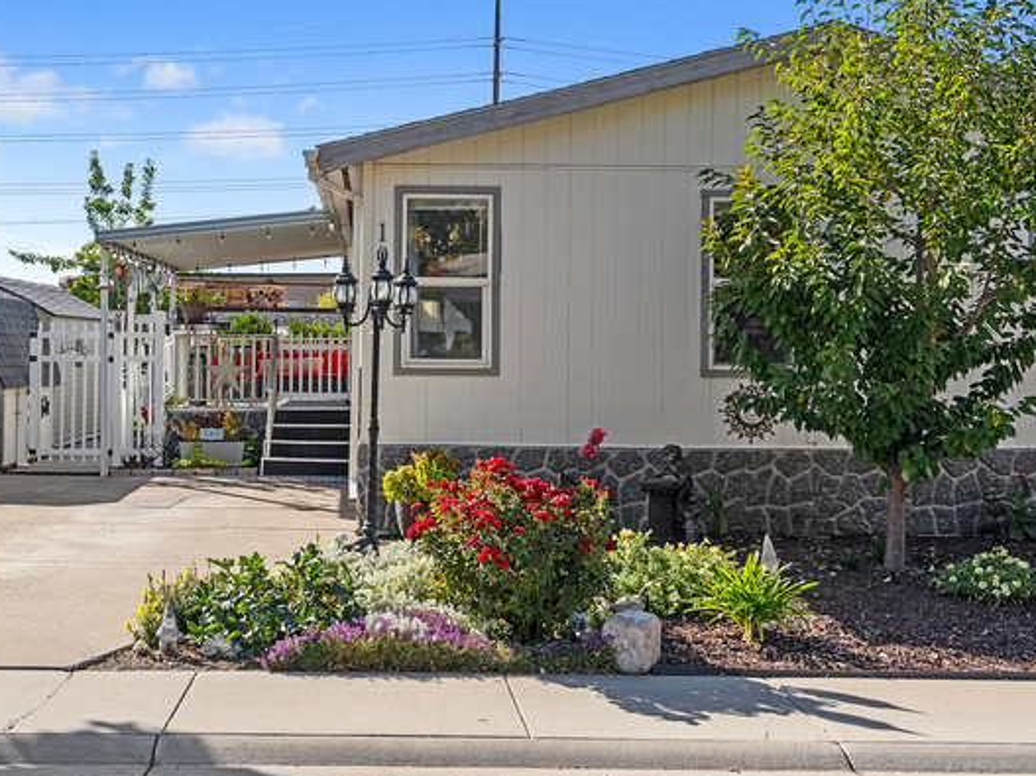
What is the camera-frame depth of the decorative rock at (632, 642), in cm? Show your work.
Edge pixels: (632, 609), (632, 674)
True size across the line of sight ~ 33.8 cm
Size in the image = 674 - 609 = 65 px
Focal length ~ 1130 px
Distance from the camera = focal length * true size / size in the image = 1130 * 33.8 / 65 = 587.6 cm
